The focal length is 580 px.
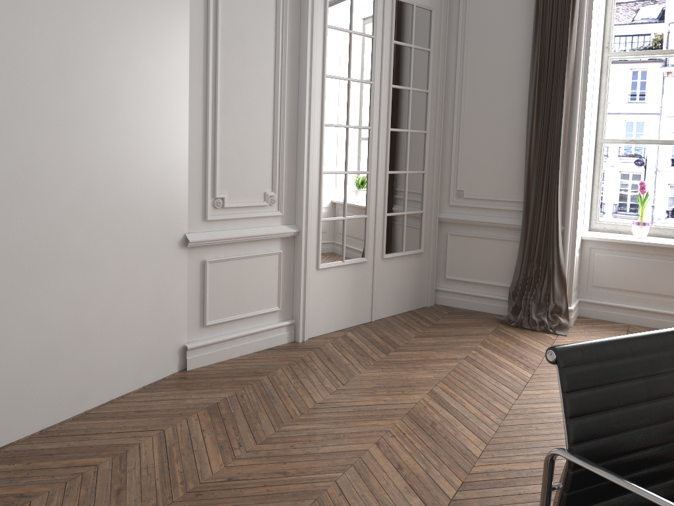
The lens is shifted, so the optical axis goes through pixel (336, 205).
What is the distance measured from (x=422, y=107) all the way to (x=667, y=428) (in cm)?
371

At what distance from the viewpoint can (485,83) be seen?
15.9 ft

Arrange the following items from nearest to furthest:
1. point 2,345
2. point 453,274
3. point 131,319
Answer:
point 2,345 → point 131,319 → point 453,274

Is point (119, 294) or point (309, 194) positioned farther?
point (309, 194)

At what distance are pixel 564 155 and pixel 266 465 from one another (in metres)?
3.22

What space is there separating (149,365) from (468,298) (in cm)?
282

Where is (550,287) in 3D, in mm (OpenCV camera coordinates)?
(1683, 644, 4584)

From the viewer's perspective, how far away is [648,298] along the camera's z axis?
468 cm

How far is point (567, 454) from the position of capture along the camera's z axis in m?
1.16

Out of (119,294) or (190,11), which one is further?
(190,11)

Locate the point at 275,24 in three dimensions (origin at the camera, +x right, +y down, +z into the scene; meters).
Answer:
(-0.39, -1.16, 3.73)

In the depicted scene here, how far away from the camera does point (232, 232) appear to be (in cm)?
361

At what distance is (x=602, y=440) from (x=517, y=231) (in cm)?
370

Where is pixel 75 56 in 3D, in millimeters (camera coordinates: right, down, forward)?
(-1213, -692, 2697)

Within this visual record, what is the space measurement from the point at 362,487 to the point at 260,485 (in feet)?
1.32

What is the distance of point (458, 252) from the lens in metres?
5.06

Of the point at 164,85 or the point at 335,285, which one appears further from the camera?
the point at 335,285

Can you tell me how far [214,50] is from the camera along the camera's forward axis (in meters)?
3.44

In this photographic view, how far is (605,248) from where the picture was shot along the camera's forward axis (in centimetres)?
480

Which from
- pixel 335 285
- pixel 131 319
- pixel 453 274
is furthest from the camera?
pixel 453 274

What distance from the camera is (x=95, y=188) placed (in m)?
2.84

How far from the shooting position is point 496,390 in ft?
10.9

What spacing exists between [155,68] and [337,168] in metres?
1.51
